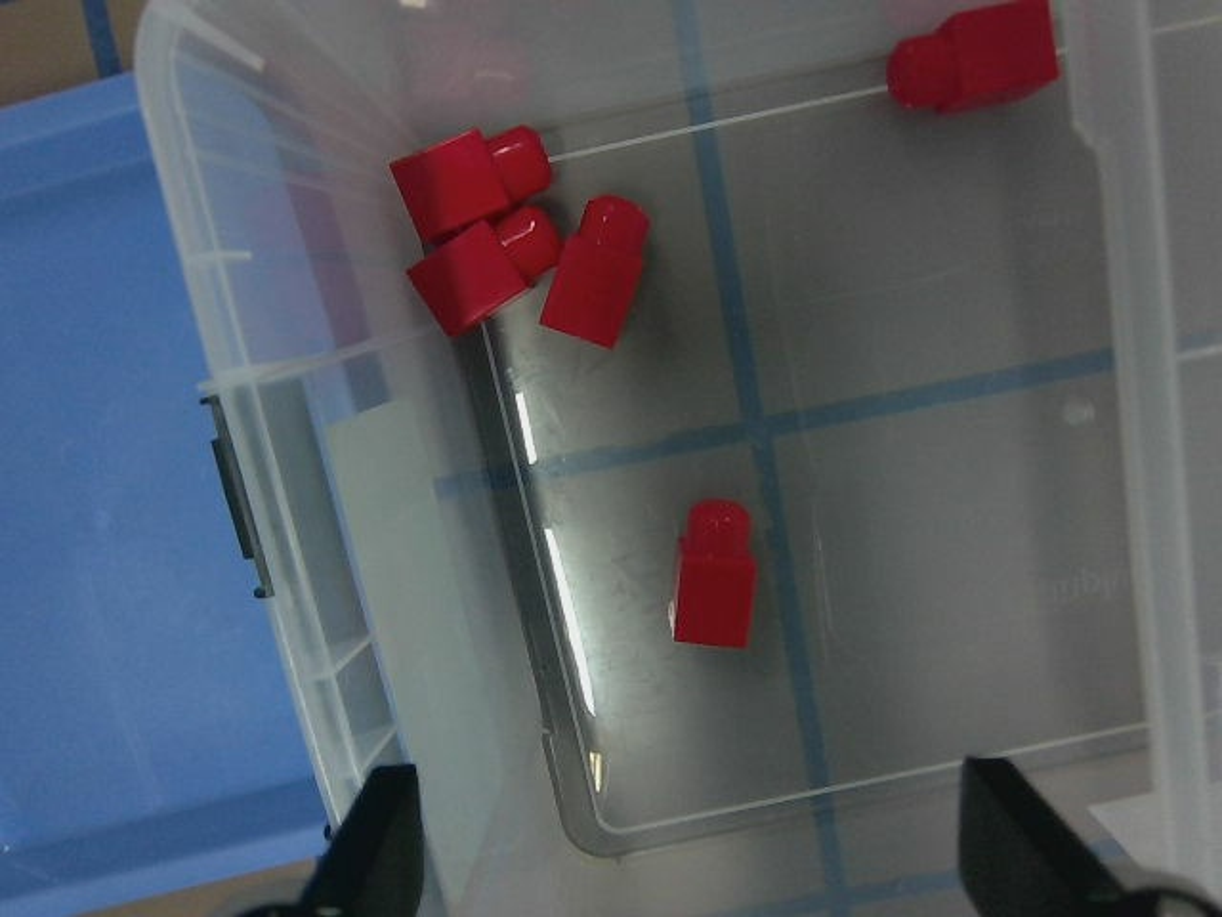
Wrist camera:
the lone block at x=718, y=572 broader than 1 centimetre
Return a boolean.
True
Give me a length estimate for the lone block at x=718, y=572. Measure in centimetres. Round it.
Somewhere around 6 centimetres.
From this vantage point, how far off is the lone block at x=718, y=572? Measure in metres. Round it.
Close to 0.36 metres.
